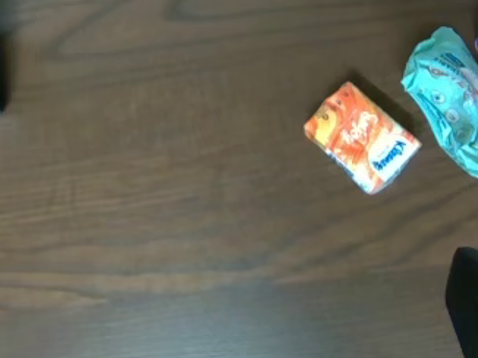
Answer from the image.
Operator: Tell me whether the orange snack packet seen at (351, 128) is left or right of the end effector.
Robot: right
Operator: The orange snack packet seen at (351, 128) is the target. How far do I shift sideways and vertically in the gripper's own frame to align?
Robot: right by 11.7 centimeters, down by 8.1 centimeters
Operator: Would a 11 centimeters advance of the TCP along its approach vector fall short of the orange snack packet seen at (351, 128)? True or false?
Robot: true
